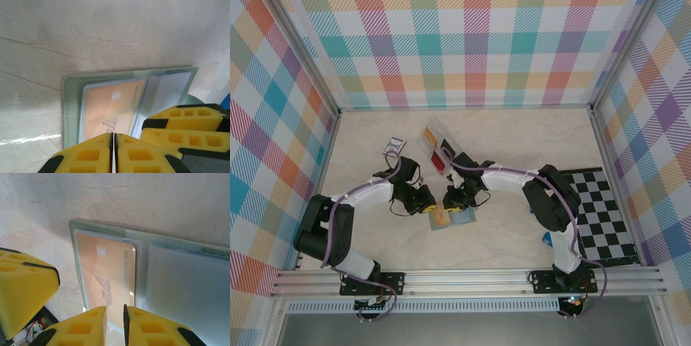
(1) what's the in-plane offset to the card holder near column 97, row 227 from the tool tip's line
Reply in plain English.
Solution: Correction is 0.5 inches to the left and 1.9 inches up.
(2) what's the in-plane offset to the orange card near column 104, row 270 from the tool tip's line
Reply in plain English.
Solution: Correction is 0.4 inches to the left and 0.5 inches up.
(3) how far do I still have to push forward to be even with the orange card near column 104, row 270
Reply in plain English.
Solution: 1.3 inches from the fingertips.
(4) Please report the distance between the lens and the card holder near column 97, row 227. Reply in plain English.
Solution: Its depth is about 4.2 inches.
